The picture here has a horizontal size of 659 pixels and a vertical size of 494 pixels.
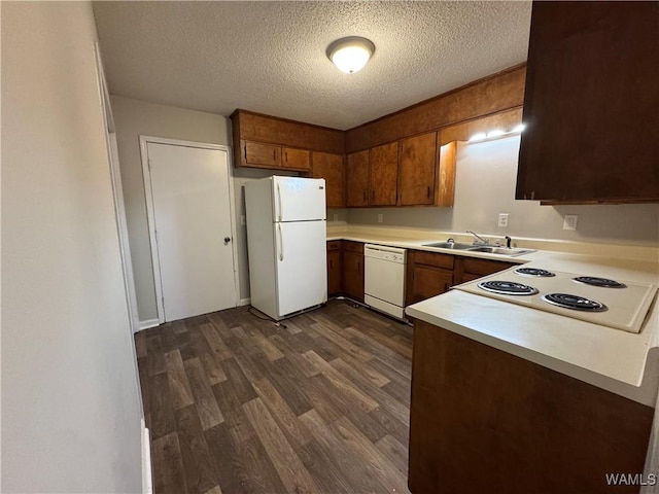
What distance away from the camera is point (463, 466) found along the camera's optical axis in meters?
0.96

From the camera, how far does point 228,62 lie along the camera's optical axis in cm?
203

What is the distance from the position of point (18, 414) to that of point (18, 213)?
21cm

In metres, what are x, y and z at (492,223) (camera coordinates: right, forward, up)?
(1.64, 2.68, 0.23)

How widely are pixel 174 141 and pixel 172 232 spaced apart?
0.98 metres

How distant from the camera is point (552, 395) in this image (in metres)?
0.73

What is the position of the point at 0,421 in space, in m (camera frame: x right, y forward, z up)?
(-0.28, 0.22, -0.15)

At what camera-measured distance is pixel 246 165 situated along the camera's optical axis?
123 inches

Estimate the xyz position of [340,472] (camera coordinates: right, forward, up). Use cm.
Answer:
(5, 131, -111)

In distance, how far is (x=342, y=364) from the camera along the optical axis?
218cm

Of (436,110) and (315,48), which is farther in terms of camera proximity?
(436,110)

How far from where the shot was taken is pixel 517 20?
5.36 ft

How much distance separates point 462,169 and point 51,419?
10.7ft

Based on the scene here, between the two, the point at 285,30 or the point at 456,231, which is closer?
the point at 285,30

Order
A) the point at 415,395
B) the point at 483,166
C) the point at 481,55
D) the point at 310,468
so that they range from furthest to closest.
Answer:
1. the point at 483,166
2. the point at 481,55
3. the point at 310,468
4. the point at 415,395

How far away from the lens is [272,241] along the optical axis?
291 cm

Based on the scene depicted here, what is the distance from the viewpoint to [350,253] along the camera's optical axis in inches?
140

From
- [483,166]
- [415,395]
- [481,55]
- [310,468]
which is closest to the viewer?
[415,395]

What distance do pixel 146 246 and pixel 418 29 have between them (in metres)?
3.09

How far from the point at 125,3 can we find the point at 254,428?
2504 mm

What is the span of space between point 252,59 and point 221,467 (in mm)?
2603

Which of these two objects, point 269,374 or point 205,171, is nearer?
point 269,374

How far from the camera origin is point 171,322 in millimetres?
3012
